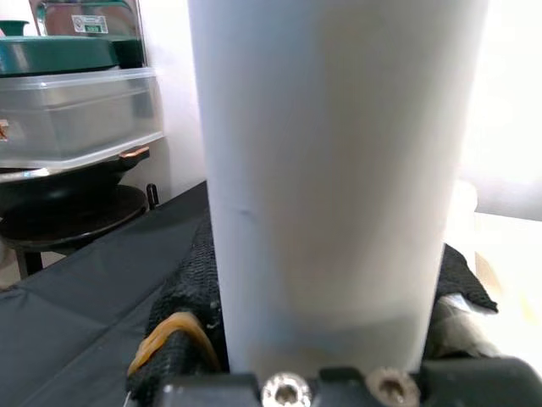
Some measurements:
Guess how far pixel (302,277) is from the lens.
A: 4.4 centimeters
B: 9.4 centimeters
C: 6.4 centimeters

C

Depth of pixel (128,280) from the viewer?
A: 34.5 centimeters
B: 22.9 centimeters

A

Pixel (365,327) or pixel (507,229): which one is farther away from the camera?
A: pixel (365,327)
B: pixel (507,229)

B

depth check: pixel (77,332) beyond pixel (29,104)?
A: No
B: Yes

A

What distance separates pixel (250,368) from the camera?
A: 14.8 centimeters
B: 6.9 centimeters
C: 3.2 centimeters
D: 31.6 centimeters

B

